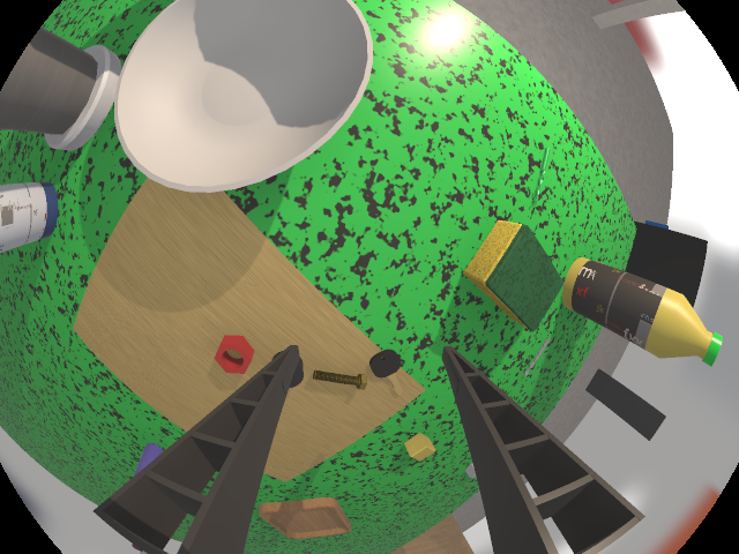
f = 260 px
> Is it the case that the sponge at pixel (x=515, y=274) lies farther from the camera than the block at pixel (x=419, y=447)? Answer yes or no.
No
> Report the depth value at the key at pixel (x=387, y=367). I need it in millimetres.
206 mm
> Tell me the distance from the camera to the bolt at pixel (x=342, y=377). I need it in millimetres.
194 mm
> Let me check the distance from the bolt at pixel (x=342, y=377) to the bowl at pixel (x=239, y=88). I need it in millimetres.
224 mm
> Distance of the bowl at pixel (x=239, y=88) from the lens in millimetres?
119 mm
> The nut at pixel (x=230, y=360) or point (x=348, y=27), farther from camera?
The nut at pixel (x=230, y=360)
> farther from camera: point (x=364, y=418) or point (x=312, y=298)?
Point (x=364, y=418)
